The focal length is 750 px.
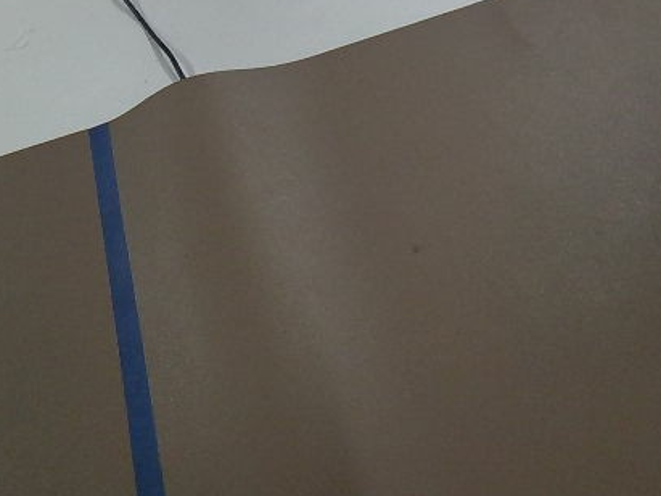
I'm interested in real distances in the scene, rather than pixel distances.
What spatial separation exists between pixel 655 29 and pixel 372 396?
211 mm

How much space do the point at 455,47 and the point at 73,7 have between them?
33.8 centimetres

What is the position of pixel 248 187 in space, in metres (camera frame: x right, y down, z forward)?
(-0.036, -0.026, 0.328)

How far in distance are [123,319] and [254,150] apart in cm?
9.3

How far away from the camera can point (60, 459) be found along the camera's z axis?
284 millimetres

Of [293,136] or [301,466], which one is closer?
[301,466]

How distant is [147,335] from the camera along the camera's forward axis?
0.302 m

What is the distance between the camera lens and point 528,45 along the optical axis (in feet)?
1.117

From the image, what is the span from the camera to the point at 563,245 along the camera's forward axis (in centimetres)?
29.1

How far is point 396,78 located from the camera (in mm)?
344

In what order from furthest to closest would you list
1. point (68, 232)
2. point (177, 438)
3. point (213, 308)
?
point (68, 232), point (213, 308), point (177, 438)

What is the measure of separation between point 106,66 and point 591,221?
364mm

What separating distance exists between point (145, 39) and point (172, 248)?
0.265 meters

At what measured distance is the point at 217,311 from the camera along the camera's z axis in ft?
0.992

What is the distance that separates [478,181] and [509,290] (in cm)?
5.1

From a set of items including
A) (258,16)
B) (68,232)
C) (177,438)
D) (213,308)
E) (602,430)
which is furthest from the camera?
(258,16)

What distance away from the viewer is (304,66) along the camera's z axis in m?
0.356

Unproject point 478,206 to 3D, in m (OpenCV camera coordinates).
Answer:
(0.061, -0.017, 0.306)

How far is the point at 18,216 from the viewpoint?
1.119 feet

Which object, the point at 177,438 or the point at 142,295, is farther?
the point at 142,295

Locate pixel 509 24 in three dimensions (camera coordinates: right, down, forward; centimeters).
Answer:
(8.4, -10.5, 34.8)

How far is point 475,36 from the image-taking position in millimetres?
348

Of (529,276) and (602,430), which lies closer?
(602,430)
